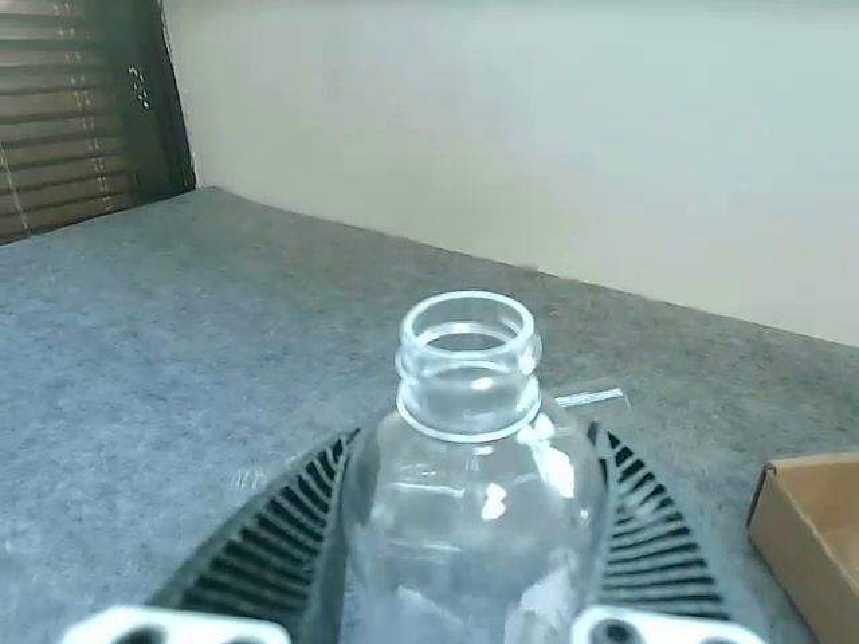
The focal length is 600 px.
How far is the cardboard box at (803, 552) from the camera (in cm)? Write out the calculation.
Real size ≈ 6.2 cm
Edge pixels: (803, 456), (803, 615)
Apparent size = 615 - 456 = 159 px
Distance from the camera = focal length * real size / apparent size = 600 * 6.2 / 159 = 23.4 cm
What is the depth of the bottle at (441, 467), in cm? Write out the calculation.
Real size ≈ 4.6 cm
Edge pixels: (348, 467), (600, 467)
Apparent size = 600 - 348 = 252 px
Distance from the camera = focal length * real size / apparent size = 600 * 4.6 / 252 = 11.0 cm
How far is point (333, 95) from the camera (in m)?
0.59
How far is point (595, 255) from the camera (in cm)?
49.9
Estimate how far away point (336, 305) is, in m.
0.48
